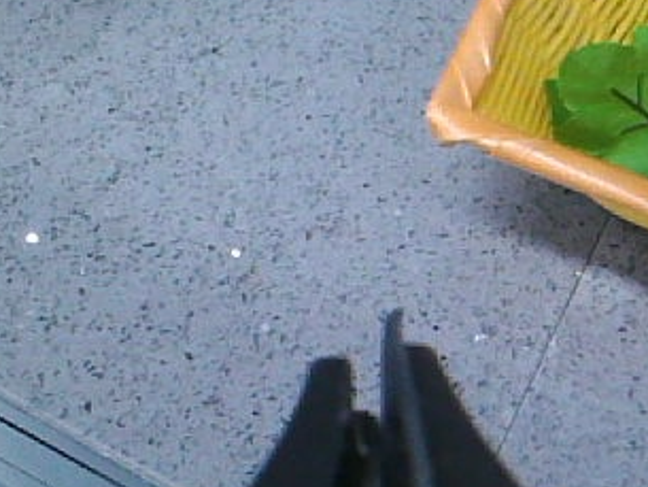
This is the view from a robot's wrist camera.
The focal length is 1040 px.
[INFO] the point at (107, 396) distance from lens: 344 mm
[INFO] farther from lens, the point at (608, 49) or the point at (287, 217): the point at (287, 217)
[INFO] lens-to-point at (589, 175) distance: 284 mm
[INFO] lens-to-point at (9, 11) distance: 427 mm
